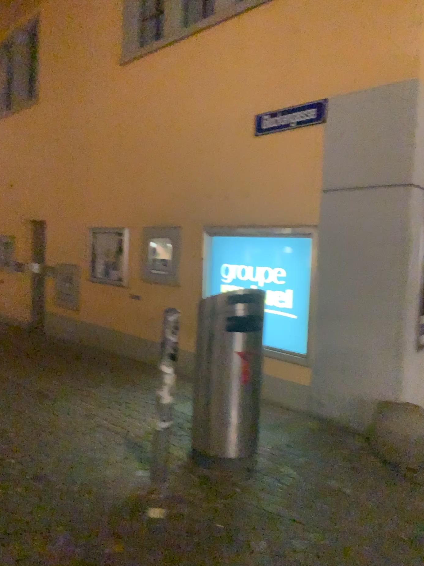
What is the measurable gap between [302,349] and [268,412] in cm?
67

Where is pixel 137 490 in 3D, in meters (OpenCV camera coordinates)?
(-0.47, 1.31, 3.13)

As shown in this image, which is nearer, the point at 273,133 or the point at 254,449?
the point at 254,449

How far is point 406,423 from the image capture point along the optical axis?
369cm

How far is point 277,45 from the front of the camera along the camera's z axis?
4.73 meters

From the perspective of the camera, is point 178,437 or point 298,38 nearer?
point 178,437

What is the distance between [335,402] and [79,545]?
8.32 ft

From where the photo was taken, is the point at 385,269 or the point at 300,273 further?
the point at 300,273

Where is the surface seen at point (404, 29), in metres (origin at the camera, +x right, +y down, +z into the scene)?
(1.51, -1.99, 3.83)

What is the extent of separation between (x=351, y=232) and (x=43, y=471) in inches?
119

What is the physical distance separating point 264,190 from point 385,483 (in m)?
2.84

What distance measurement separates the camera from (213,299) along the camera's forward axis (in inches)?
136

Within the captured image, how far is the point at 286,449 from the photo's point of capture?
3.83 meters

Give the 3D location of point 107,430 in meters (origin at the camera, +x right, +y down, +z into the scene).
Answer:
(-0.87, 1.23, 4.13)

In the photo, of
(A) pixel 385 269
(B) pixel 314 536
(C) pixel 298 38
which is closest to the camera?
(B) pixel 314 536

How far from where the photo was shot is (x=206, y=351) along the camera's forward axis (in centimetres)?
351

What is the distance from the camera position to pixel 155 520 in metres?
2.80

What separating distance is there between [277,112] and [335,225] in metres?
1.30

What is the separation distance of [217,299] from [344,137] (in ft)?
6.36

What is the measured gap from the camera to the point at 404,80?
12.6 feet

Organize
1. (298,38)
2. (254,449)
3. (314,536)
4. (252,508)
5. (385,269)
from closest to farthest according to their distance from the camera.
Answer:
1. (314,536)
2. (252,508)
3. (254,449)
4. (385,269)
5. (298,38)

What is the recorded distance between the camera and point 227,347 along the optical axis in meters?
3.39

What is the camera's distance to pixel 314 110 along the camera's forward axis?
4437 mm
